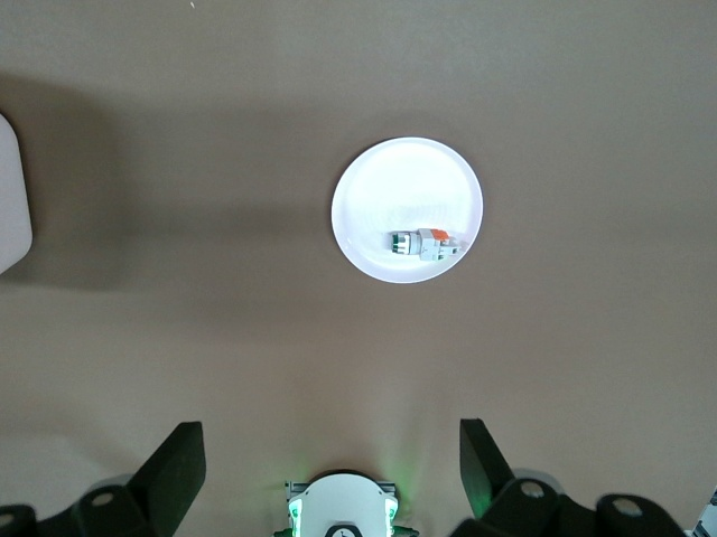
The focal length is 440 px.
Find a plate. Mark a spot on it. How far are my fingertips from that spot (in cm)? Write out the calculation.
Where the fingertips would meet: pixel (332, 427), depth ≈ 16.4 cm
Plate: pixel (407, 184), depth ≈ 52.4 cm
Ahead = object depth − fingertip depth = 52.4 − 16.4 = 36.0 cm
Right of the fingertips ≈ 6.7 cm
Down from the fingertips ≈ -16.4 cm
Total distance = √(ahead² + right² + down²) = √(36.0² + 6.7² + (-16.4)²) = 40.1 cm
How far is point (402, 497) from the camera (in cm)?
76.0
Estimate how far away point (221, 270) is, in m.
0.57
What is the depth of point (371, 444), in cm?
70.4
